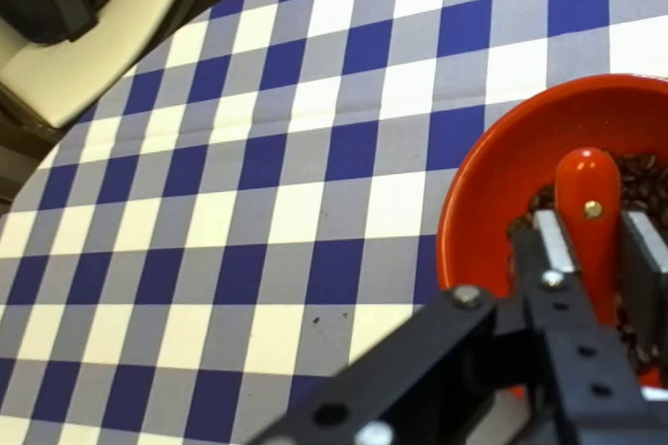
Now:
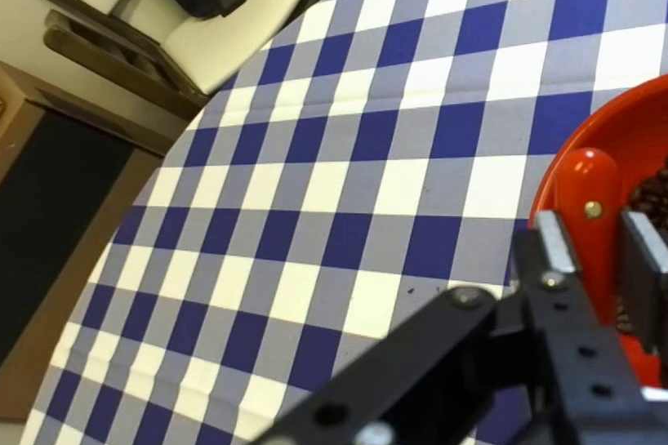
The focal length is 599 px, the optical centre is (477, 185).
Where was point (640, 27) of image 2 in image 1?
[525, 41]
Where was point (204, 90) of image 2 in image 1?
[54, 123]
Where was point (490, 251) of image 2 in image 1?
[397, 271]
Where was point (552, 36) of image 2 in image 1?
[440, 52]
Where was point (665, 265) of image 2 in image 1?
on the gripper
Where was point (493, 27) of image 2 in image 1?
[380, 45]
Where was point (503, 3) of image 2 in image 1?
[388, 21]
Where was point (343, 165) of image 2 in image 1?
[230, 195]
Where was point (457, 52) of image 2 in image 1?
[345, 72]
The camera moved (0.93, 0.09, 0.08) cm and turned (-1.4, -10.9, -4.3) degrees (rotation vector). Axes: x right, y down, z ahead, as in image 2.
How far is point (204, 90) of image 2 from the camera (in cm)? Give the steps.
Match in image 1: (54, 123)
Lens distortion: small
Without the rotation = (54, 123) rotated by (1.4, 10.9, 4.3) degrees = (211, 91)
Shift in x = 211 − 204 = 7 px, too small to triangulate
Depth by eye ≈ 97.6 cm
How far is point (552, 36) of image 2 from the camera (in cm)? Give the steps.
Match in image 1: (440, 52)
Lens distortion: small
Without the rotation = (440, 52) rotated by (1.4, 10.9, 4.3) degrees = (565, 37)
Shift in x = 565 − 552 = 13 px
Pixels from centre = 565 − 477 = 88 px
Depth = (focal length × move right − pixels from centre × move ahead) ÷ shift = (599 × 0.93 − 88 × 0.08) ÷ 13 = (557.07 − 7.04) ÷ 13 = 550.03 ÷ 13 = 42.3 cm
